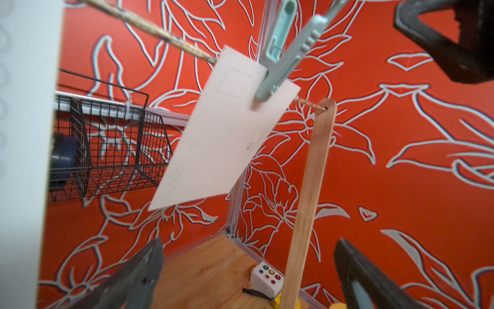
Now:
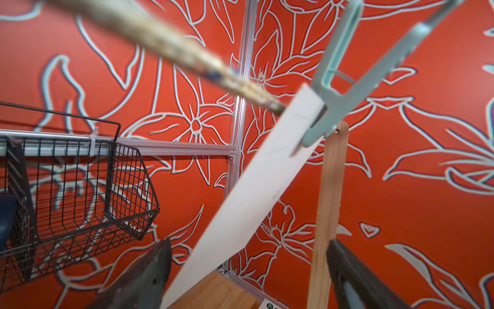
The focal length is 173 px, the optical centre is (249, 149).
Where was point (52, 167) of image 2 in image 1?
[99, 125]
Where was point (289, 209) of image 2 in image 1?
[293, 188]
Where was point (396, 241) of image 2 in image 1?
[392, 227]
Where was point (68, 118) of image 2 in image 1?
[110, 88]
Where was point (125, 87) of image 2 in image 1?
[153, 65]
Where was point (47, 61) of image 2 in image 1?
[97, 40]
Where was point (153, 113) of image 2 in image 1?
[176, 89]
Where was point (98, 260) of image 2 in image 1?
[129, 204]
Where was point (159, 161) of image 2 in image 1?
[179, 131]
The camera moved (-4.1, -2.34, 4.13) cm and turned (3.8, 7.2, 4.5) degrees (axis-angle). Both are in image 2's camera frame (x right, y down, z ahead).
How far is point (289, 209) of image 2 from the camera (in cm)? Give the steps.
In image 1: (293, 188)
Lens distortion: small
Corrected for the turn = (293, 188) rotated by (-3.8, -7.2, -4.5) degrees = (274, 196)
Shift in x = 274 - 289 = -15 px
Pixels from centre = 274 - 249 = 25 px
Depth = (focal length · move right - pixels from centre · move ahead) / shift = (173 · (-4.1) - 25 · 4.13) / (-15) = (-709.3 - 103.25) / (-15) = -812.55 / (-15) = 54.2 cm
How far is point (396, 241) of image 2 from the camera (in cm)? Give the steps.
In image 1: (392, 227)
Lens distortion: small, but non-square pixels can throw off triangulation
Estimated depth ≈ 41.4 cm
